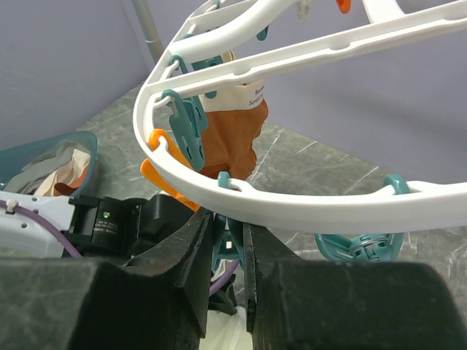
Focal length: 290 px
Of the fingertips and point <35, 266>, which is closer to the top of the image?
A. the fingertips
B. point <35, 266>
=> A
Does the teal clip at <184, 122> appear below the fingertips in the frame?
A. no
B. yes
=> A
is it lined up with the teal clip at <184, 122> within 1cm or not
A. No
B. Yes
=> A
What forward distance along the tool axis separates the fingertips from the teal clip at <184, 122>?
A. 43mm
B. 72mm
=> B
